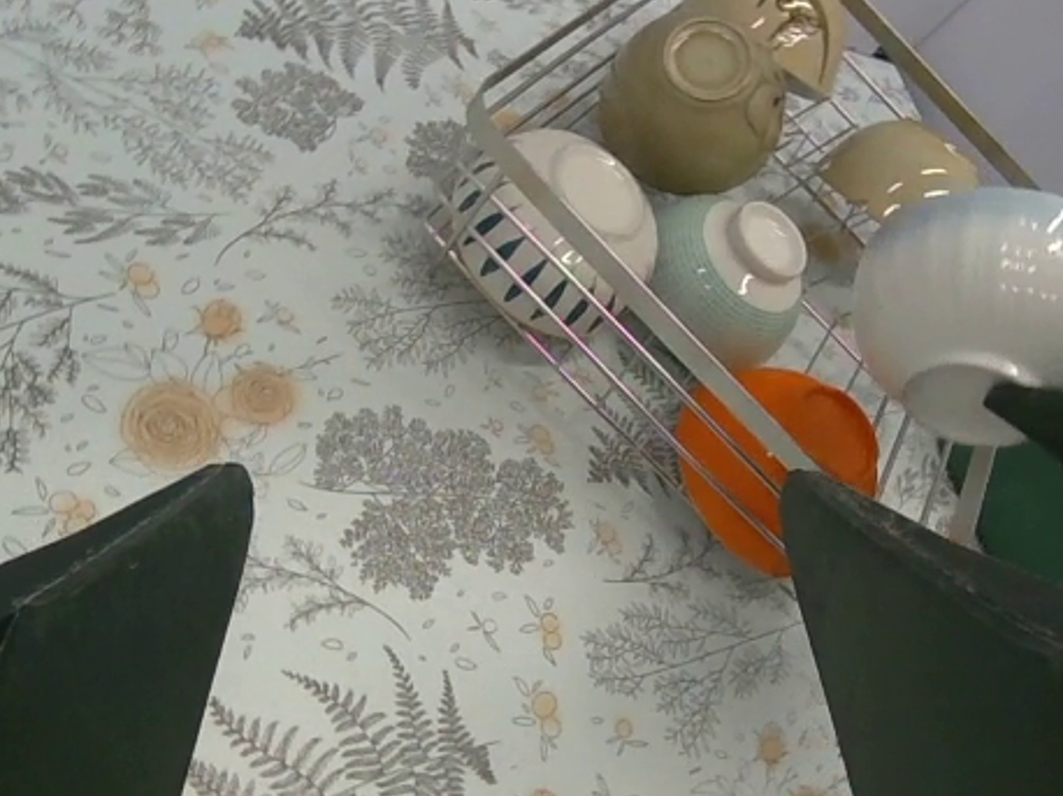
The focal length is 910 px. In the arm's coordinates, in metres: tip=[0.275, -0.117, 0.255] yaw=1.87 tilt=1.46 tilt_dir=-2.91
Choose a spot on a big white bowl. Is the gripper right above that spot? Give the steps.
Big white bowl: at (996, 284)
Where the gripper would land: (169, 731)
Gap right in the image ≈ 0.216 m
Gap up in the image ≈ 0.144 m
Image right, in the arm's axes = (cos(yaw), sin(yaw)) = (cos(1.87), sin(1.87)) = (-0.295, 0.956)
Image up, in the arm's axes = (-sin(yaw), cos(yaw)) = (-0.956, -0.295)
Move = gap right × image right + gap up × image up = 0.216 × (-0.295, 0.956) + 0.144 × (-0.956, -0.295) = (-0.201, 0.164) m
Goal = tip + move = (0.275, -0.117) + (-0.201, 0.164) = (0.074, 0.047) m
Length of the move = √((-0.201)² + 0.164²) = 0.259 m
Lined up (within 0.02 m)? 0.259 ≥ 0.02, so no
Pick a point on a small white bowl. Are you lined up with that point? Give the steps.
Small white bowl: at (595, 184)
Where the gripper would land: (169, 731)
Gap right in the image ≈ 0.129 m
Gap up in the image ≈ 0.253 m
Image right, in the arm's axes = (cos(yaw), sin(yaw)) = (cos(1.87), sin(1.87)) = (-0.295, 0.956)
Image up, in the arm's axes = (-sin(yaw), cos(yaw)) = (-0.956, -0.295)
Move = gap right × image right + gap up × image up = 0.129 × (-0.295, 0.956) + 0.253 × (-0.956, -0.295) = (-0.280, 0.049) m
Goal = tip + move = (0.275, -0.117) + (-0.280, 0.049) = (-0.005, -0.068) m
Length of the move = √((-0.280)² + 0.049²) = 0.284 m
Lined up (within 0.02 m)? 0.284 ≥ 0.02, so no
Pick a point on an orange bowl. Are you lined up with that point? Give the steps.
Orange bowl: at (827, 423)
Where the gripper would land: (169, 731)
Gap right in the image ≈ 0.270 m
Gap up in the image ≈ 0.162 m
Image right, in the arm's axes = (cos(yaw), sin(yaw)) = (cos(1.87), sin(1.87)) = (-0.295, 0.956)
Image up, in the arm's axes = (-sin(yaw), cos(yaw)) = (-0.956, -0.295)
Move = gap right × image right + gap up × image up = 0.270 × (-0.295, 0.956) + 0.162 × (-0.956, -0.295) = (-0.235, 0.210) m
Goal = tip + move = (0.275, -0.117) + (-0.235, 0.210) = (0.040, 0.093) m
Length of the move = √((-0.235)² + 0.210²) = 0.315 m
Lined up (within 0.02 m)? 0.315 ≥ 0.02, so no
